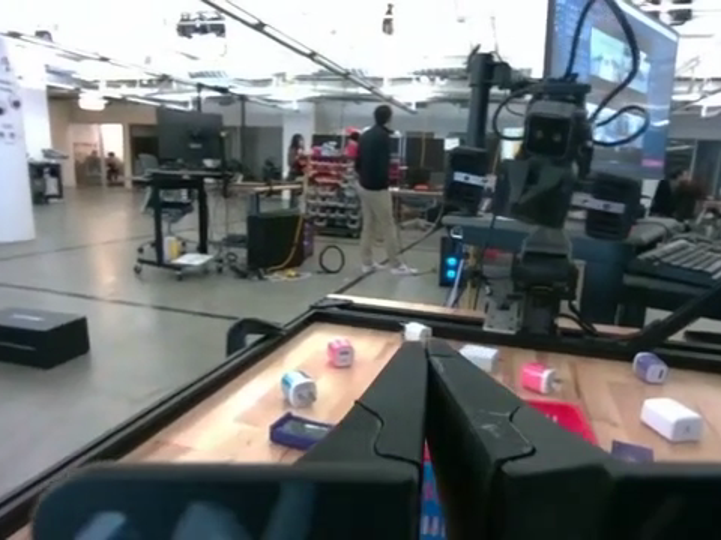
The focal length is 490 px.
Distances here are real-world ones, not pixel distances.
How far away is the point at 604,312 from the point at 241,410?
811 millimetres

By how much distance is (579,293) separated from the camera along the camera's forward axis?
1027 mm

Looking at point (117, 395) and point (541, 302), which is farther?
point (117, 395)

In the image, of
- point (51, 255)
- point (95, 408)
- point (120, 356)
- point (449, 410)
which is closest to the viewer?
point (449, 410)

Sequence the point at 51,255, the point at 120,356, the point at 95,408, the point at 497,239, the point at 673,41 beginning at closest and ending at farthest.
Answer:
the point at 497,239 < the point at 673,41 < the point at 95,408 < the point at 120,356 < the point at 51,255

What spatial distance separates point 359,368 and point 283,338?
0.136 metres

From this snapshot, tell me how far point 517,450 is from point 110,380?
2.690m

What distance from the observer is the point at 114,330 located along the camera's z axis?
3.036m

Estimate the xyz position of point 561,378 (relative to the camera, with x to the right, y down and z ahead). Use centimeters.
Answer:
(26.6, 14.5, 63.2)

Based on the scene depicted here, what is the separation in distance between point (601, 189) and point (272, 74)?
202.96 inches

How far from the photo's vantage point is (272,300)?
3690 millimetres

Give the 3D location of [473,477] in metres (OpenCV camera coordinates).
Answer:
(0.016, 0.029, 0.068)

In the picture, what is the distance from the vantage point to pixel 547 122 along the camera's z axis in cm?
47.2

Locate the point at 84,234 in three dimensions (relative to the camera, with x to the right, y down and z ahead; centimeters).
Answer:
(-298.0, -38.1, 536.0)

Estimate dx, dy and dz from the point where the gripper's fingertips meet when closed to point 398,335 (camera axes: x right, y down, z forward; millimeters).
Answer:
(48, 85, 671)

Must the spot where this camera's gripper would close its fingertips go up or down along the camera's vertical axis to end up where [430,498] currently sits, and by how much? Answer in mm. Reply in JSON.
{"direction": "down", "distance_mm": 145}

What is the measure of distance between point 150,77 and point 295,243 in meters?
2.443

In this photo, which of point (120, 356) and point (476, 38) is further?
point (476, 38)

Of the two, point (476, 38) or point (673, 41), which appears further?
point (476, 38)

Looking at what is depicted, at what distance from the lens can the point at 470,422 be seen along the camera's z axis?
0.069m

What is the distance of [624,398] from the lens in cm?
57.7

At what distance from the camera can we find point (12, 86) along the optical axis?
465.4cm

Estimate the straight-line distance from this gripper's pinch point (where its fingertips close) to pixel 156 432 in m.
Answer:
0.451

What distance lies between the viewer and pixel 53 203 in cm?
572.1

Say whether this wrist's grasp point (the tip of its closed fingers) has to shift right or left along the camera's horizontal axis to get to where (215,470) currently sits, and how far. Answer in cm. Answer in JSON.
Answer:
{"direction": "left", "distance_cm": 2.5}

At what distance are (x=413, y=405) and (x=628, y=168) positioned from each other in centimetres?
141.0

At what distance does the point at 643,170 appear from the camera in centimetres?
132.2
